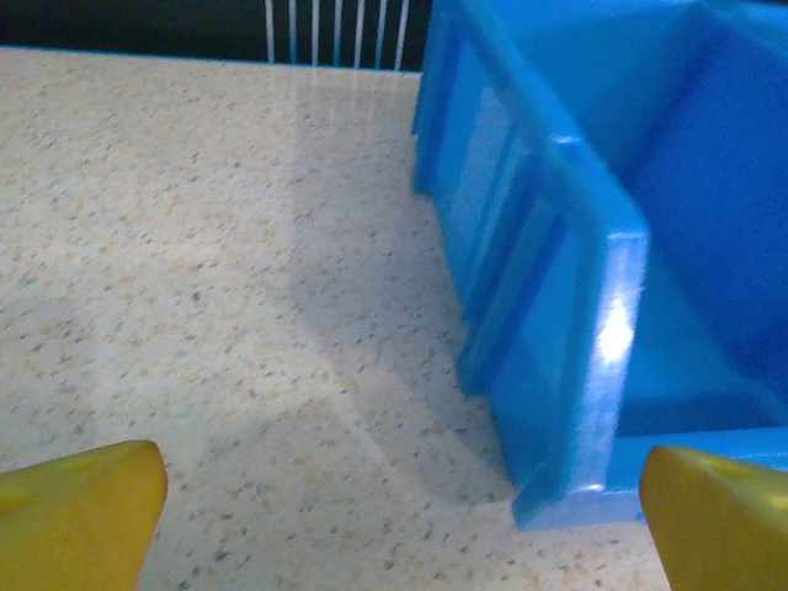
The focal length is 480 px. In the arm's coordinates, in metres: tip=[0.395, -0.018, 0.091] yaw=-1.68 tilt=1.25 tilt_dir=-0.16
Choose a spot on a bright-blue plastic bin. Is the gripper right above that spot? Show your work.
Bright-blue plastic bin: at (603, 144)
Where the gripper would land: (362, 579)
Gap right in the picture ≈ 0.137 m
Gap up in the picture ≈ 0.243 m
Picture right, in the arm's axes = (cos(yaw), sin(yaw)) = (cos(-1.68), sin(-1.68)) = (-0.109, -0.994)
Picture up, in the arm's axes = (-sin(yaw), cos(yaw)) = (0.994, -0.109)
Move = gap right × picture right + gap up × picture up = 0.137 × (-0.109, -0.994) + 0.243 × (0.994, -0.109) = (0.227, -0.163) m
New position = tip + move = (0.395, -0.018) + (0.227, -0.163) = (0.622, -0.181) m
Distance to move = √(0.227² + (-0.163)²) = 0.279 m
Lined up (within 0.02 m)? 0.279 ≥ 0.02, so no
